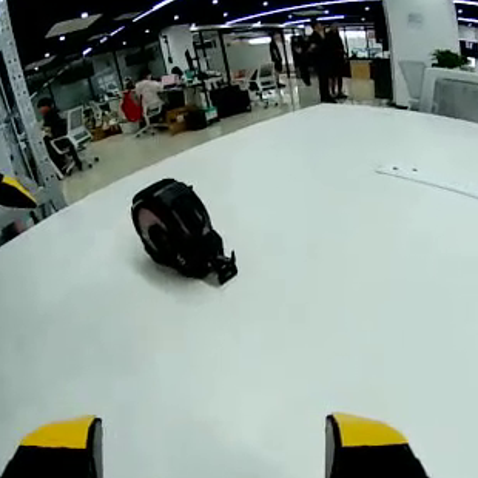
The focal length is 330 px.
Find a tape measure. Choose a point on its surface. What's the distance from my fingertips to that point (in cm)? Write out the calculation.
Where the fingertips would meet: at (225, 413), depth ≈ 12.5 cm
Tape measure: at (178, 228), depth ≈ 29.5 cm
Ahead = object depth - fingertip depth = 29.5 - 12.5 = 17.0 cm
Right of the fingertips ≈ -3.8 cm
Down from the fingertips ≈ -9.4 cm
Straight-line distance = √(ahead² + right² + down²) = √(17.0² + (-3.8)² + (-9.4)²) = 19.8 cm
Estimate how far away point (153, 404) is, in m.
0.208
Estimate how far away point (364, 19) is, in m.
4.257
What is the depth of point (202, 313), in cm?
27.5
